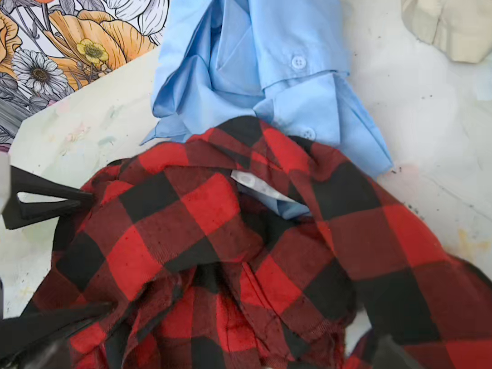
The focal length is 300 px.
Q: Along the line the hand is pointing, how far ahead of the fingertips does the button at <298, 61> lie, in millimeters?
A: Roughly 222 millimeters
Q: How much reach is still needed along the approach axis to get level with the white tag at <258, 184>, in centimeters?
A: Roughly 15.5 centimeters
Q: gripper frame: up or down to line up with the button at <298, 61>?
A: Up
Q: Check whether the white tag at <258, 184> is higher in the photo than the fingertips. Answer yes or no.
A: Yes
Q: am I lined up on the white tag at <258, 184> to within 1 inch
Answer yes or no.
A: No
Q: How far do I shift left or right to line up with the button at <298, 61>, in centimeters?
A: 7.1 centimeters to the right
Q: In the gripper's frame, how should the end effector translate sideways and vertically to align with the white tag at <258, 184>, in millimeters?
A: 32 millimeters to the right, 26 millimeters down
